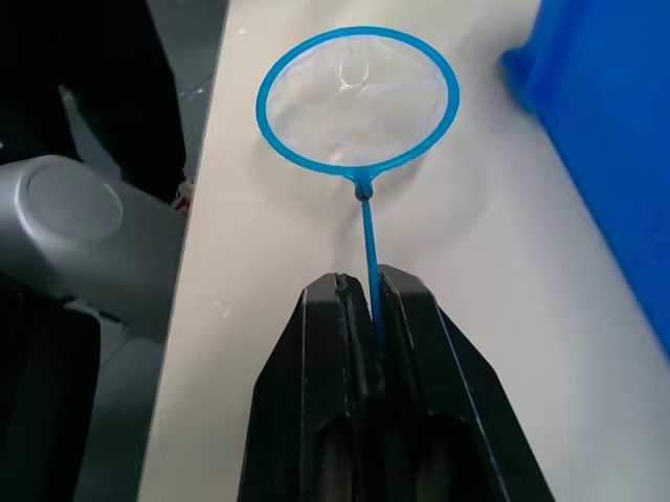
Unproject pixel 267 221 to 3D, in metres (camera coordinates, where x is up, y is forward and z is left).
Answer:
(0.011, 0.168, 0.028)

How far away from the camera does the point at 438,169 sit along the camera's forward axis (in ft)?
0.574

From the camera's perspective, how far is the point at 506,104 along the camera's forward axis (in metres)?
0.192

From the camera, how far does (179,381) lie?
13.9cm

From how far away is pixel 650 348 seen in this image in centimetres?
13.6

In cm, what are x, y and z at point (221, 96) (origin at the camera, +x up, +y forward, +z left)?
(8.0, 21.6, 6.0)

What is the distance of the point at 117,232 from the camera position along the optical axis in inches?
12.11

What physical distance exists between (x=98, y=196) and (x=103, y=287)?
0.069 m

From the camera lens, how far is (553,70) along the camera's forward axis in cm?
16.4

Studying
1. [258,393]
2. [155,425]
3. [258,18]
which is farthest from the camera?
[258,18]

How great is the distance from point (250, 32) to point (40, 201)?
17.3cm

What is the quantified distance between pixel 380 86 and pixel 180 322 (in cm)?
11.8

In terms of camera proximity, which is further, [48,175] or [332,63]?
[48,175]

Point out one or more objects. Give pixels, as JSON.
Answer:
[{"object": "net", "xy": [358, 101]}]

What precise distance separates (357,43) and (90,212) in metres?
0.234

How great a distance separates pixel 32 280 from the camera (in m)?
0.276

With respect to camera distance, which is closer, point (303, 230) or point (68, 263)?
point (303, 230)

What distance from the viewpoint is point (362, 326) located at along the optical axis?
0.232 ft
